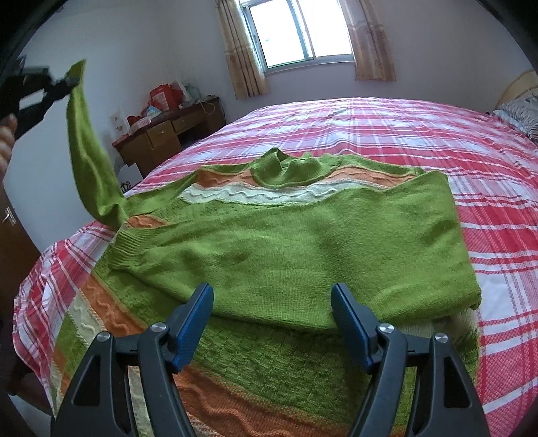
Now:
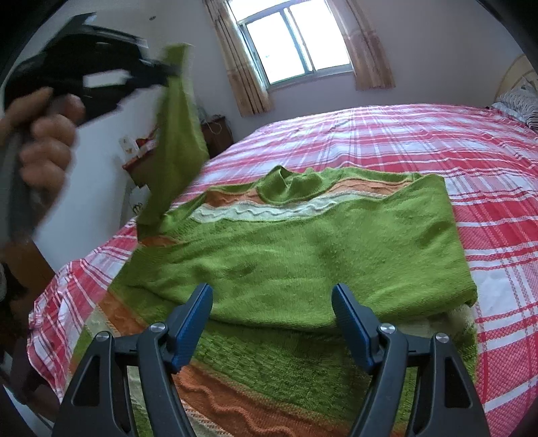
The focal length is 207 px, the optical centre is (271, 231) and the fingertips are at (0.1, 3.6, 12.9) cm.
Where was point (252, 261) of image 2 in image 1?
[246, 247]
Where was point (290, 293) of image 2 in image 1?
[290, 286]
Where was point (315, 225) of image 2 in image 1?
[314, 212]
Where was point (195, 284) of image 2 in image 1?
[184, 271]
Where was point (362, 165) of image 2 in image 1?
[362, 154]
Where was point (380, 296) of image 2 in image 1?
[386, 297]
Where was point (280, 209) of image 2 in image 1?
[275, 193]
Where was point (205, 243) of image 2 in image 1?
[195, 225]
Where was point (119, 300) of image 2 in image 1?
[102, 284]
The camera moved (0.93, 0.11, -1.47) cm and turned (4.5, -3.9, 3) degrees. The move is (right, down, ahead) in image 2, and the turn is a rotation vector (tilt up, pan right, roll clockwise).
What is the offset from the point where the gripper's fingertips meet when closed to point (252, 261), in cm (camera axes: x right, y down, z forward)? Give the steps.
Same point in image 1: (246, 247)
Lens distortion: small
With the camera's turn undone = (246, 247) rotated by (-4.5, 3.9, -3) degrees = (261, 264)
Disparity in x = 261 - 252 = 9 px, too small to triangulate
Depth by eye ≈ 18.1 cm
Right of the camera = (x - centre x) * depth / focal length = (252 - 271) * 18.1 / 207 = -1.7 cm
Down from the camera = (y - centre y) * depth / focal length = (261 - 231) * 18.1 / 207 = 2.6 cm
Offset = (right, down, depth) - fingertips = (-1.7, 2.6, 18.1) - (0.1, 3.6, 12.9) = (-1.8, -1.0, 5.2) cm
Between the fingers? no
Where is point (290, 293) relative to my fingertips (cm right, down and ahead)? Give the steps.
Same point in image 1: (290, 286)
Lens distortion: small
With the camera's turn undone = (290, 286) rotated by (-4.5, 3.9, -3) degrees = (308, 303)
Disparity in x = 308 - 290 = 18 px
Pixels from centre = 308 - 271 = 37 px
Depth = (focal length * move right - pixels from centre * move ahead) / disparity = (207 * 0.93 - 37 * (-1.47)) / 18 = (192.51 - (-54.39)) / 18 = 246.9 / 18 = 13.7 cm
Right of the camera = (x - centre x) * depth / focal length = (290 - 271) * 13.7 / 207 = 1.3 cm
Down from the camera = (y - centre y) * depth / focal length = (293 - 231) * 13.7 / 207 = 4.1 cm
Offset = (right, down, depth) - fingertips = (1.3, 4.1, 13.7) - (0.1, 3.6, 12.9) = (1.2, 0.5, 0.8) cm
Between the fingers? maybe
